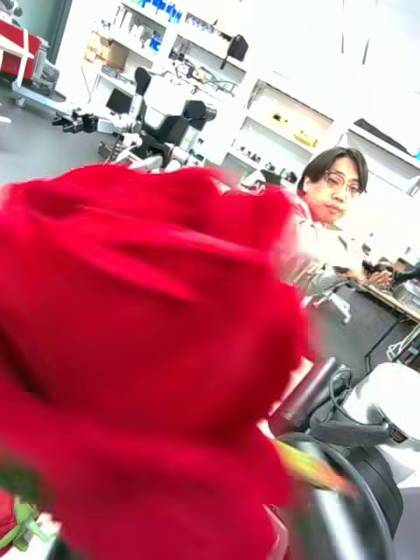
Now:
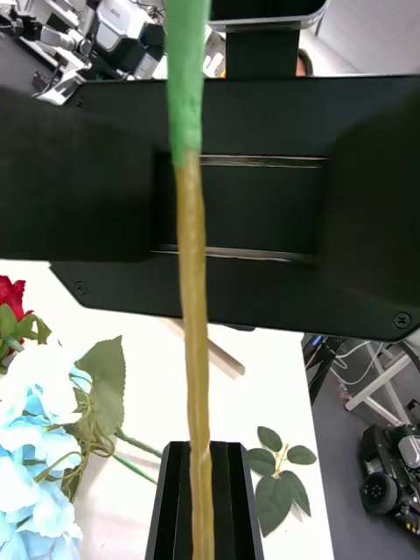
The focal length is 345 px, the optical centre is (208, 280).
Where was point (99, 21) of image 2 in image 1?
[146, 105]
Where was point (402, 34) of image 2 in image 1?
out of view
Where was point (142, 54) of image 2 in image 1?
[185, 127]
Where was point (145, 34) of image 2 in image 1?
[187, 109]
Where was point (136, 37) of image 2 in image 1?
[180, 113]
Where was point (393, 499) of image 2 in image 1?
out of view
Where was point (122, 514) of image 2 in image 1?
out of view
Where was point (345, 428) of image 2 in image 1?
out of view
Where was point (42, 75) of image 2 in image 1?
[106, 143]
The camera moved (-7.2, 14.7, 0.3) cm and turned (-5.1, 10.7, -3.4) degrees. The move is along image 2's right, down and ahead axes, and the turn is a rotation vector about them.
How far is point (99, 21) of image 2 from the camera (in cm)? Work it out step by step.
Match in image 1: (146, 105)
Lens distortion: too large to triangulate
Depth by eye ≈ 178.0 cm
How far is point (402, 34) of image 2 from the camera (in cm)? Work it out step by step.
Match in image 1: out of view, so can't triangulate
Depth by eye ≈ 387.8 cm
